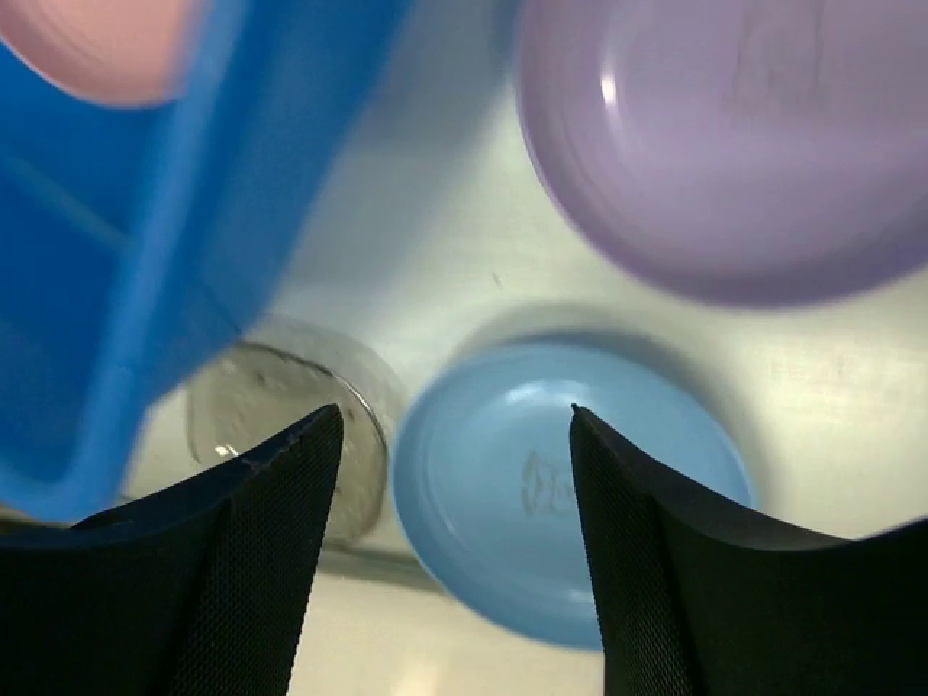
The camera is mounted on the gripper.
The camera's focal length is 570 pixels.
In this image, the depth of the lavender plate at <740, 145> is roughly 23 centimeters.
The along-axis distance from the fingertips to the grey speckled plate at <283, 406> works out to 13 centimeters.
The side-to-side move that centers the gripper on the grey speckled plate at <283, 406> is 12 centimeters left.
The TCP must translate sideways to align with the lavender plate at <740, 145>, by 11 centimeters right.
